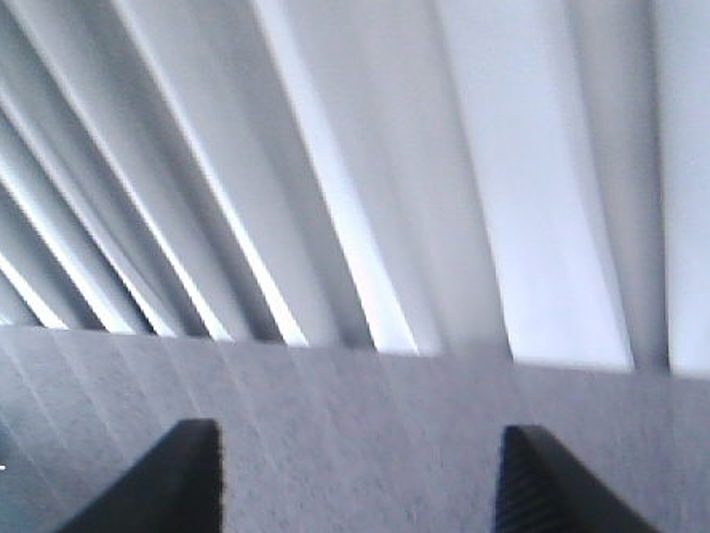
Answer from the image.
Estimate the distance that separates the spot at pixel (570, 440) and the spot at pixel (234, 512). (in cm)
approximately 28.3cm
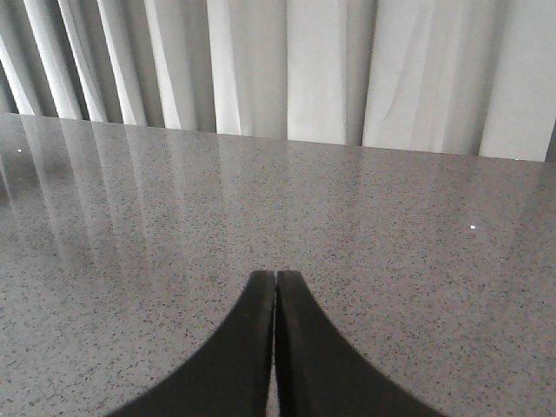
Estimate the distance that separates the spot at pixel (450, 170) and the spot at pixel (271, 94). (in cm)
approximately 32.4cm
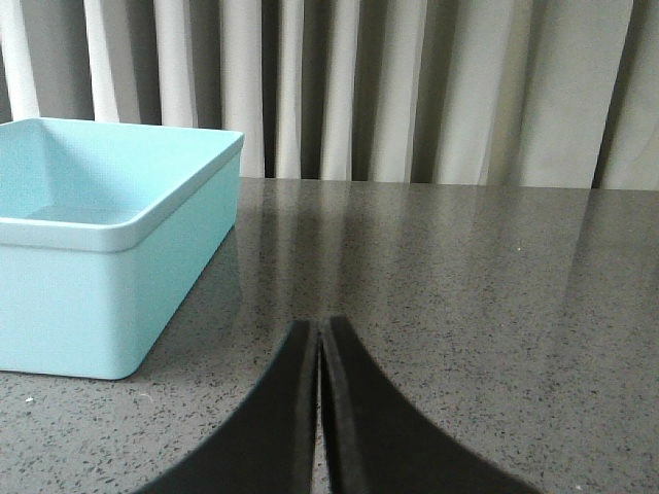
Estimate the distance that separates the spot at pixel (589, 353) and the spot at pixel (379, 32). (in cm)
approximately 53.0cm
